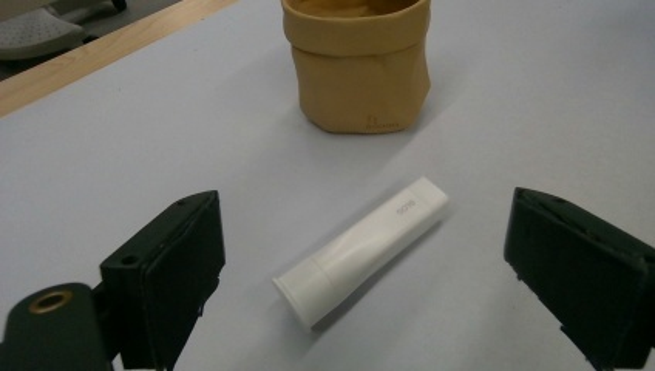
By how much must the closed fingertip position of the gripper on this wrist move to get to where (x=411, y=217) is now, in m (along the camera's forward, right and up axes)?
(0.043, 0.029, -0.007)

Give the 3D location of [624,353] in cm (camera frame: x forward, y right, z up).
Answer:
(6.3, 5.6, -3.1)

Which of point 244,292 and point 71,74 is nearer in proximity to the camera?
point 244,292

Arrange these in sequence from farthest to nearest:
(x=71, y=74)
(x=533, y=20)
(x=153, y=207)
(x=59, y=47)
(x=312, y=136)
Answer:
(x=59, y=47) → (x=71, y=74) → (x=533, y=20) → (x=312, y=136) → (x=153, y=207)

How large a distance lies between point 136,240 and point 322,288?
0.271 ft

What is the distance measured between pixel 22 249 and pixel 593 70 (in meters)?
0.380

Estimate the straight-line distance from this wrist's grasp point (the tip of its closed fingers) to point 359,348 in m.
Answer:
0.069

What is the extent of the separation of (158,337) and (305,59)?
0.149 m

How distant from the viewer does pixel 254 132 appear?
22.3cm

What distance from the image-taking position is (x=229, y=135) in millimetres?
223

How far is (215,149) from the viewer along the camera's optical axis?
21.6cm

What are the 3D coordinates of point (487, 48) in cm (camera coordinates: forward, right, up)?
(26.0, 12.4, 10.7)

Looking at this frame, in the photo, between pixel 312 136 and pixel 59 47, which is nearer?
pixel 312 136

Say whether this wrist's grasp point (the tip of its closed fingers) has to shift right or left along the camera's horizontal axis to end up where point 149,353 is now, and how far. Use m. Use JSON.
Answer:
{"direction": "left", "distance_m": 0.044}

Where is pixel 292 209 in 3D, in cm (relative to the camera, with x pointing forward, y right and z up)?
(18.6, -1.9, -1.3)

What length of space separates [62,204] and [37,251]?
0.030m

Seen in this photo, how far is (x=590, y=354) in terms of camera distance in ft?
0.227

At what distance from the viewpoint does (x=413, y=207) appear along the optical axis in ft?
0.521

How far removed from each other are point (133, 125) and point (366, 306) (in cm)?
20.0

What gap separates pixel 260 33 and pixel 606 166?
0.271 meters

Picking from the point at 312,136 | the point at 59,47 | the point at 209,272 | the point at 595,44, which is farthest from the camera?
the point at 59,47

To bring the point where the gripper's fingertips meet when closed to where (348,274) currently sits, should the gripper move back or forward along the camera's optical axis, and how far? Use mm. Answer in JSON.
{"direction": "forward", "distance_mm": 28}

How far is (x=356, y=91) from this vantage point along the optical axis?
184 millimetres

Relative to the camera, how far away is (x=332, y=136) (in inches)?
8.49

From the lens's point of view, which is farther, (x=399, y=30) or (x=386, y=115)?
(x=386, y=115)

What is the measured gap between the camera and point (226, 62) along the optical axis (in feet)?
0.890

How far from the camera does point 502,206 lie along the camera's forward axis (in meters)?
0.179
